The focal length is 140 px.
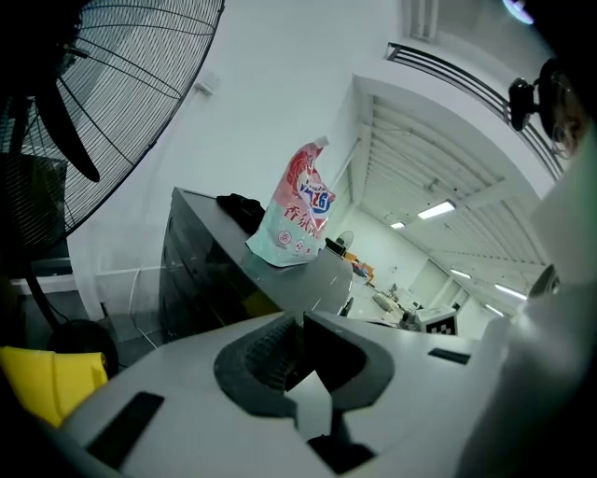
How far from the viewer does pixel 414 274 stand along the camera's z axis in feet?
15.050

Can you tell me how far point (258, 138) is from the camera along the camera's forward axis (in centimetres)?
70.8

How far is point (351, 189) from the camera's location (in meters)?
4.188

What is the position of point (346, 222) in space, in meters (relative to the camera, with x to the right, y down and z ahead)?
(1.977, -0.747, 5.481)

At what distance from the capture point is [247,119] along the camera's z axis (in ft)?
1.879

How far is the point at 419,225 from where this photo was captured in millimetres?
3459

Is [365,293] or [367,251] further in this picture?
[367,251]

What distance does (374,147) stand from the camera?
82.21 inches

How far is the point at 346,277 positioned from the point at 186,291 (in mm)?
437

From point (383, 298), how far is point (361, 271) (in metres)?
1.344

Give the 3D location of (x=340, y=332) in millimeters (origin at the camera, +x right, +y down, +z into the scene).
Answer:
(24, 51, 69)

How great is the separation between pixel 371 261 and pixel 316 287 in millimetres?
5730

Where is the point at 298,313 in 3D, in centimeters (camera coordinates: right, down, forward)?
(0.2, 9.3, 17.1)

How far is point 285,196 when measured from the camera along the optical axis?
0.234m

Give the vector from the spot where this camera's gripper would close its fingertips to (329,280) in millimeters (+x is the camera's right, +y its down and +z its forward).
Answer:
(71, 43, 223)

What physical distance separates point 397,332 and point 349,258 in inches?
228.68

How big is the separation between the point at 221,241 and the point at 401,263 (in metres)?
6.273

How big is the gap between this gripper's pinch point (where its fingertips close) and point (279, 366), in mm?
50

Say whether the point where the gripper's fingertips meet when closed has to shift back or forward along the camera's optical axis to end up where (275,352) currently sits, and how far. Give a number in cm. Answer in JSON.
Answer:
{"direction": "back", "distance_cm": 3.3}

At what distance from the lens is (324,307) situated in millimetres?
211

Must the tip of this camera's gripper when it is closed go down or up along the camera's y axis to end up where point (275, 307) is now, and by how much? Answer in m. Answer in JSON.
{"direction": "down", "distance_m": 0.027}

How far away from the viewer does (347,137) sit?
1.606 meters

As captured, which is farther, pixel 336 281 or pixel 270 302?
pixel 336 281

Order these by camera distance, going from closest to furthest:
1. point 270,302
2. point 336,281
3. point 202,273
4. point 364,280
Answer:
point 270,302 → point 202,273 → point 336,281 → point 364,280

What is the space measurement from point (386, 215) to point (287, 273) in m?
5.394

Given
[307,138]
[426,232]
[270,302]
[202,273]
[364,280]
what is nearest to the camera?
[270,302]

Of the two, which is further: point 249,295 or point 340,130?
point 340,130
